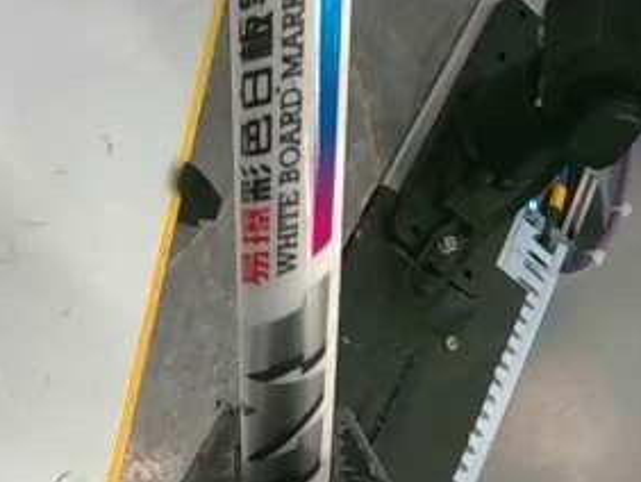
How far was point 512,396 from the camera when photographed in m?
0.510

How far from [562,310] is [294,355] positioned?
19.05 inches

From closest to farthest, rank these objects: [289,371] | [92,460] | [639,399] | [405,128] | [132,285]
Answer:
1. [289,371]
2. [92,460]
3. [132,285]
4. [405,128]
5. [639,399]

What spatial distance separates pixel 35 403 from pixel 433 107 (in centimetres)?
30.8

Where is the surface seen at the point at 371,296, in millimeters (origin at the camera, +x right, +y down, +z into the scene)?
(27, 30, 476)

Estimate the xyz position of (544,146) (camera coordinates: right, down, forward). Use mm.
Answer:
(119, -49, 481)

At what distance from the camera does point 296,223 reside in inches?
3.31

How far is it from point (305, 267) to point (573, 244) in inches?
19.85

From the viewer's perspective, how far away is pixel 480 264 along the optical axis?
20.32 inches

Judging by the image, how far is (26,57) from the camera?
32.5cm

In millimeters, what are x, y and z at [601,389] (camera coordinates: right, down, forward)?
(174, 93, 549)

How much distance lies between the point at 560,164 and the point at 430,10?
134mm

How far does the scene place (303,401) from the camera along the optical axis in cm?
9.2

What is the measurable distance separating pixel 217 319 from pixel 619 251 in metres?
0.296

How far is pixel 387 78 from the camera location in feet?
1.717

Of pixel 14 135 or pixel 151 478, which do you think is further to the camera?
pixel 151 478

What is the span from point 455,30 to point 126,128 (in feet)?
0.867

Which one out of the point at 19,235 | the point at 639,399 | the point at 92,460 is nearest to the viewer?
the point at 19,235

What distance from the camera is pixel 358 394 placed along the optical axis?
45.7cm

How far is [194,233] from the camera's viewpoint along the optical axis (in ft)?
1.421

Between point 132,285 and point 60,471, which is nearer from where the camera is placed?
point 60,471

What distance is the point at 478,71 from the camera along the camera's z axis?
1.800 feet

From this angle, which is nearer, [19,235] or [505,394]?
[19,235]
